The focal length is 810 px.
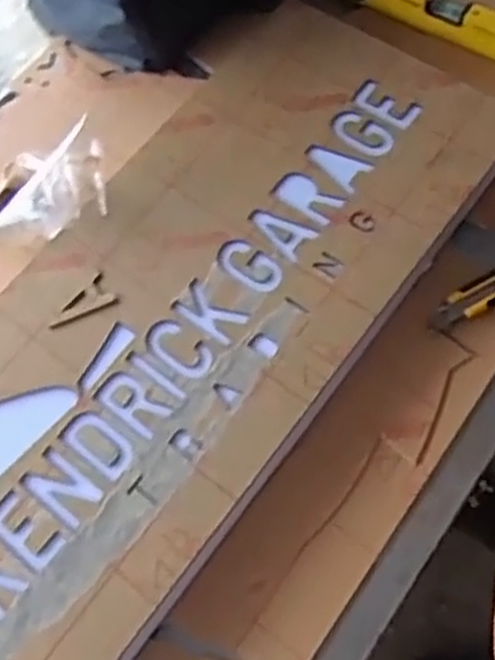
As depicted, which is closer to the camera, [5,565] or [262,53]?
[5,565]

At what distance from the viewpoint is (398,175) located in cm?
78.0

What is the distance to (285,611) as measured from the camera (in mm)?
689

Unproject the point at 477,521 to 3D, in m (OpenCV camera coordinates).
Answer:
(0.377, 0.310, 1.370)

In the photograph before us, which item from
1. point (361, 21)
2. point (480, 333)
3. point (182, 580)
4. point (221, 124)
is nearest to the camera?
point (182, 580)

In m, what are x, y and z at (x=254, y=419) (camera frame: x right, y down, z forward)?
(0.006, 0.075, 0.709)

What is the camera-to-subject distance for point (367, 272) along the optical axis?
74.3cm

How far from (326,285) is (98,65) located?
408 millimetres

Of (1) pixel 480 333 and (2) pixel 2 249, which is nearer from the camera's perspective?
(1) pixel 480 333

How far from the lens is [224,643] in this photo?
0.686 metres

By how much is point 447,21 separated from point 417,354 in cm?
38.1

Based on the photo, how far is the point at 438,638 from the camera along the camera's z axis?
1388mm

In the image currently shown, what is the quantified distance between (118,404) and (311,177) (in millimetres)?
285

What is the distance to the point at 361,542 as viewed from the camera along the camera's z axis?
2.311 ft

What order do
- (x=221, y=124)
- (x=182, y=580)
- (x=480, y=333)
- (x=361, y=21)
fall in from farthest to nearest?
(x=361, y=21), (x=221, y=124), (x=480, y=333), (x=182, y=580)

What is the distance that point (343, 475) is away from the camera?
72.0 cm

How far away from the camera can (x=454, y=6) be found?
0.852m

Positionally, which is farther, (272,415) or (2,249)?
(2,249)

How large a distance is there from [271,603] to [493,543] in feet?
2.561

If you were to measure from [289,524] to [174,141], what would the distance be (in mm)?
391

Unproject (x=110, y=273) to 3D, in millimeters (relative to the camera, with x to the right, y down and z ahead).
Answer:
(-130, -54, 771)

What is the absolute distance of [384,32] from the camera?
35.97 inches

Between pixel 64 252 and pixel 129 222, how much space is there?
0.224 ft
